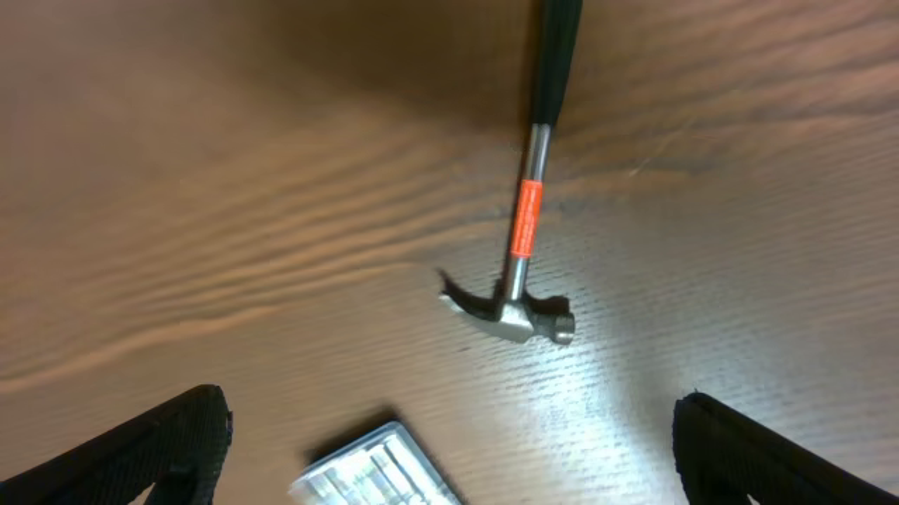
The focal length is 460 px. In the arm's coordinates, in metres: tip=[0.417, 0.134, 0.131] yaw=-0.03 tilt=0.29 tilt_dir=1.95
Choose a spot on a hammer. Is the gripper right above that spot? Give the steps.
Hammer: pixel (513, 316)
Spot straight below the gripper: (483, 268)
Gap right in the picture ~ 0.016 m
Gap up in the picture ~ -0.022 m
Picture right, in the arm's axes = (cos(yaw), sin(yaw)) = (cos(-0.03), sin(-0.03)) = (1.000, -0.030)
Picture up, in the arm's axes = (-sin(yaw), cos(yaw)) = (0.030, 1.000)
Move = gap right * picture right + gap up * picture up = 0.016 * (1.000, -0.030) + (-0.022) * (0.030, 1.000) = (0.015, -0.022) m
New position = tip + move = (0.417, 0.134) + (0.015, -0.022) = (0.432, 0.112) m
Length of the move = sqrt(0.015**2 + (-0.022)**2) = 0.027 m
Lined up (within 0.02 m)? 0.027 >= 0.02, so no
